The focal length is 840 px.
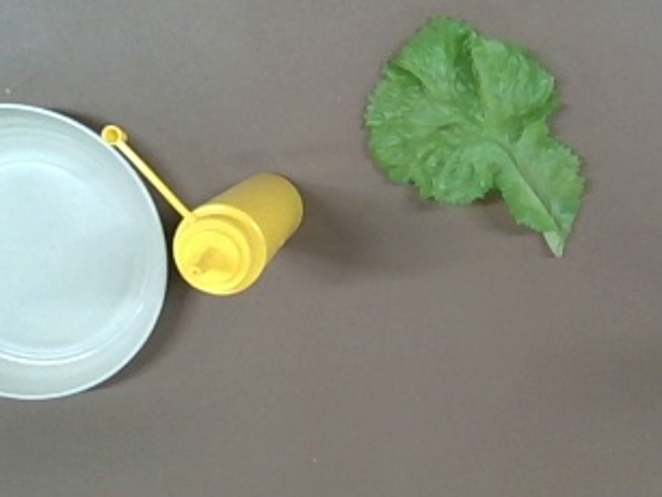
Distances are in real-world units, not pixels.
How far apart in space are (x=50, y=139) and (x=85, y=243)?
2.81 inches

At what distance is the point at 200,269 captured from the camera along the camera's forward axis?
0.423m

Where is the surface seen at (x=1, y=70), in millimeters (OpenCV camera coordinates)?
(-214, -117, 572)

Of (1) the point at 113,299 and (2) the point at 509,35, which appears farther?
(1) the point at 113,299

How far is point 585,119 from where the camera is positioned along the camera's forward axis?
20.84 inches

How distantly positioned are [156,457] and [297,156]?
238mm

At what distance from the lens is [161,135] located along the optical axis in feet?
1.860

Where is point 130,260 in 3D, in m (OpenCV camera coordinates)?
(-0.132, 0.008, 0.577)

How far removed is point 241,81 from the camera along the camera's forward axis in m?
0.554

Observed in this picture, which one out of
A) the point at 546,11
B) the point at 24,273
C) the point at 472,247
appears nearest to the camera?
the point at 546,11

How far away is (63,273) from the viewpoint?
0.588 metres

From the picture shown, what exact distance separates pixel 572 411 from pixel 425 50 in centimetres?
26.5

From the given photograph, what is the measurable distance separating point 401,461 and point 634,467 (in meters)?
0.164

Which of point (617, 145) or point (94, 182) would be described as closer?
point (617, 145)

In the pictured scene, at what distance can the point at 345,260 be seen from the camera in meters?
0.568

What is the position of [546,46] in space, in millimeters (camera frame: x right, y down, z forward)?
(138, -130, 524)

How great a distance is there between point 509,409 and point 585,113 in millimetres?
209

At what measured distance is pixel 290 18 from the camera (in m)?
0.542

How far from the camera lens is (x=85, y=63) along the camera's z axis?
0.565 metres

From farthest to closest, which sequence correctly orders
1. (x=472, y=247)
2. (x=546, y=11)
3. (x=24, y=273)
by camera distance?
1. (x=24, y=273)
2. (x=472, y=247)
3. (x=546, y=11)

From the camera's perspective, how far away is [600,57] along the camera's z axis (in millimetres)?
521

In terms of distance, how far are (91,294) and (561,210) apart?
0.320m
